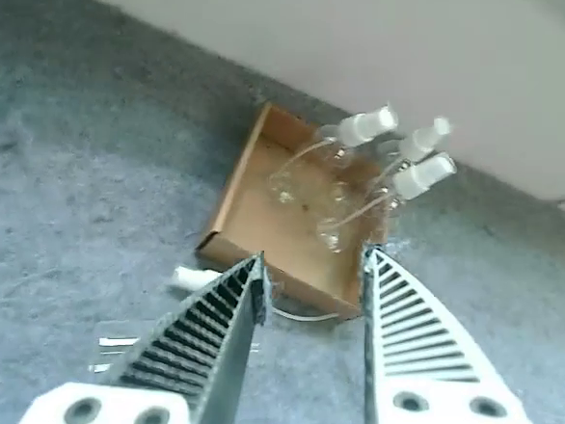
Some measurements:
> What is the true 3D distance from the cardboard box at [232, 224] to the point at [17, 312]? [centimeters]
They're about 16.9 cm apart.
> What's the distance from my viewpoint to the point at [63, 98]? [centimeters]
35.6 cm from the camera.
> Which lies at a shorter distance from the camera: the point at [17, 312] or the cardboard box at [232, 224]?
The point at [17, 312] is the nearer one.
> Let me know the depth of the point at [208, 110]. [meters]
The depth is 0.424 m.
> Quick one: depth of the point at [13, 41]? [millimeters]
Looks like 355 mm.
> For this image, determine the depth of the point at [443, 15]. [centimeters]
Roughly 41.1 cm from the viewpoint.
